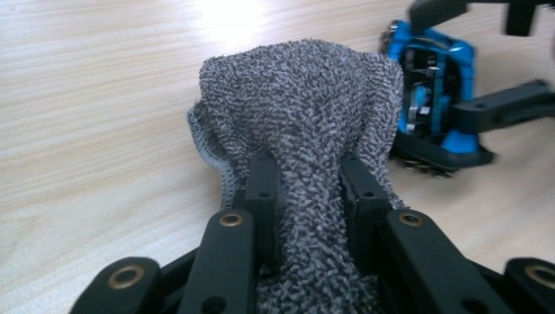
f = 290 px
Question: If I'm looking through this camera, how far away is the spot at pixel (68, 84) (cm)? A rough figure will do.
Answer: That's 18 cm.

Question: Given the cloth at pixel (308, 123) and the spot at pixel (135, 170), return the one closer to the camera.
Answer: The cloth at pixel (308, 123) is nearer.

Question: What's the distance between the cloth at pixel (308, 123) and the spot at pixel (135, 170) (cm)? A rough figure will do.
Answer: roughly 11 cm

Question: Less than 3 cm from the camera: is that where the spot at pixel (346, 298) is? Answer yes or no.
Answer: No.

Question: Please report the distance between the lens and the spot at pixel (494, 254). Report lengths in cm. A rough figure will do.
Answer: That's 16 cm.

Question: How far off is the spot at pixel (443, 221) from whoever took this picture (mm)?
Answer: 164 mm.

